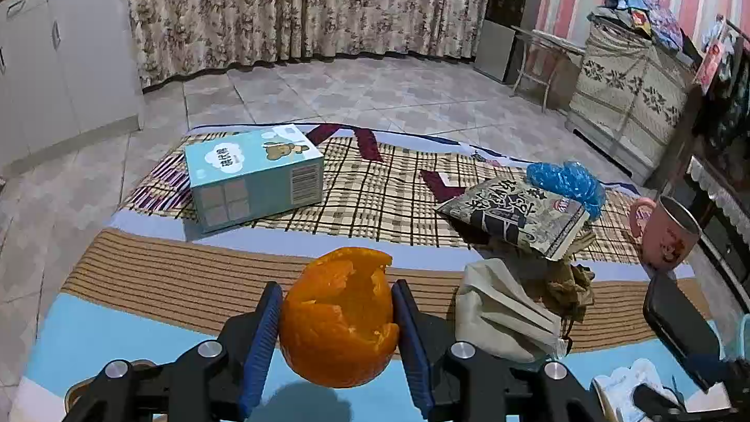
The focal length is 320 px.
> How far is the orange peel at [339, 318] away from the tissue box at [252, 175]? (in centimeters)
approximately 16.5 cm
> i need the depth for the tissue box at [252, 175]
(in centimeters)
approximately 23.4 cm
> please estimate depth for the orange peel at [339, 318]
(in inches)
approximately 3.6 in
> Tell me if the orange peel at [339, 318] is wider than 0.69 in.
yes
